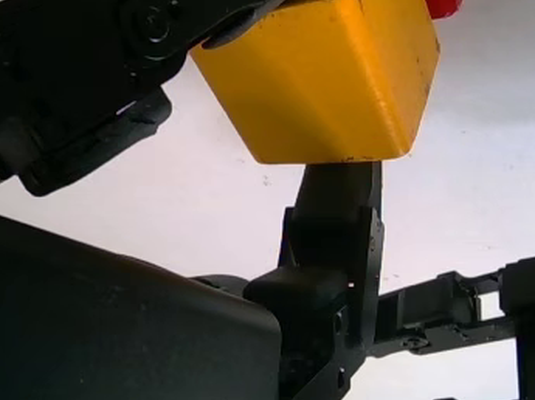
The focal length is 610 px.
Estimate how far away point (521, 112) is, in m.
0.25
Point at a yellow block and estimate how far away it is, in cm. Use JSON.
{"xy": [326, 82], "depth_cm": 13.4}
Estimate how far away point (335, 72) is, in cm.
13.0
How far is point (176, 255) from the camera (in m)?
0.49
